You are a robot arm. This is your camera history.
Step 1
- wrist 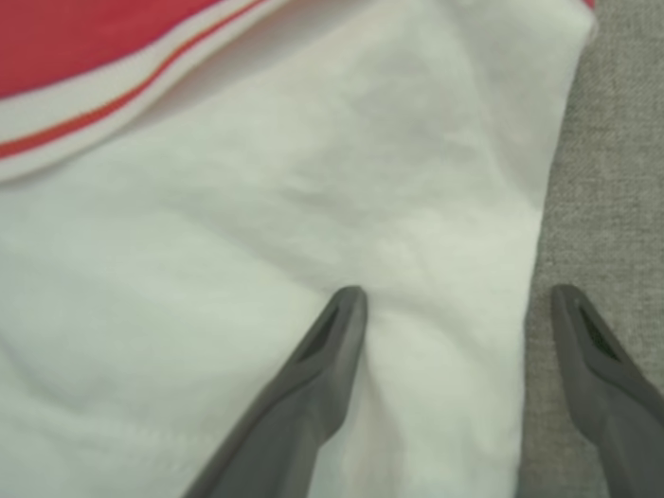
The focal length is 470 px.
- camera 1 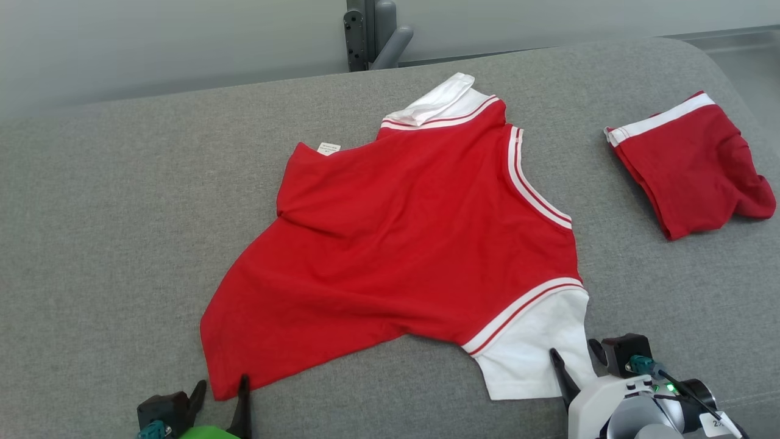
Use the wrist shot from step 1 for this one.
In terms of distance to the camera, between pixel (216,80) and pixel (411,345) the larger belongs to pixel (216,80).
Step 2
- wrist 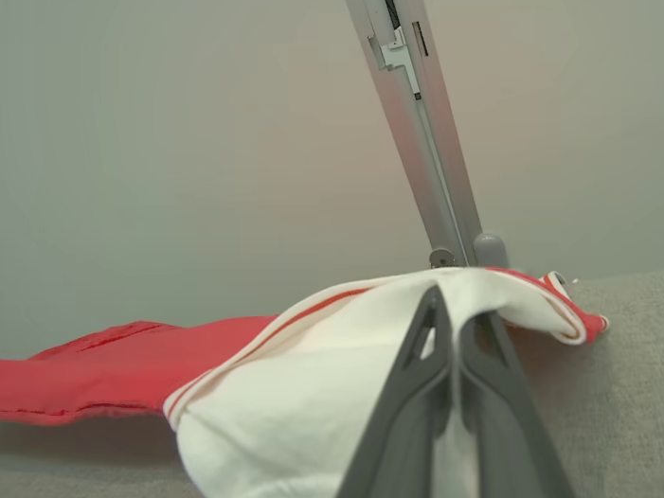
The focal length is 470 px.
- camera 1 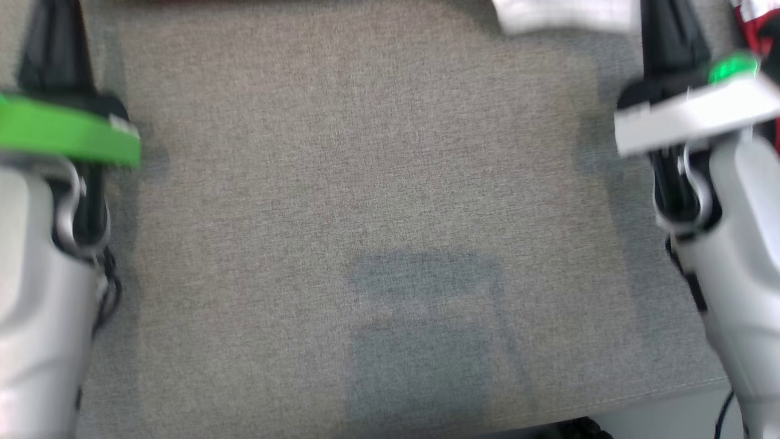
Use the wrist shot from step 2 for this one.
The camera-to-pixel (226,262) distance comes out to 0.68 m.
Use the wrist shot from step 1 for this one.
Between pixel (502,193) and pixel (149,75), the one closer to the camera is pixel (502,193).
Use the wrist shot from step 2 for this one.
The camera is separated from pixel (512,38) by 0.41 m.
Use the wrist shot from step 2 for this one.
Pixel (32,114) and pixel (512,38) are 0.58 m apart.
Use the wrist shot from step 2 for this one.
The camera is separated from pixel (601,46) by 0.38 m.
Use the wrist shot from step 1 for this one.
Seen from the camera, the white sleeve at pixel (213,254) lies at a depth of 0.10 m.
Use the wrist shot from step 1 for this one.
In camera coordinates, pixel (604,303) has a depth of 0.08 m.
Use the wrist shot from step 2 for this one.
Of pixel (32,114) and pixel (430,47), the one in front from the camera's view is pixel (430,47).
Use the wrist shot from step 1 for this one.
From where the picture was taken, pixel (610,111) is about 0.09 m away.
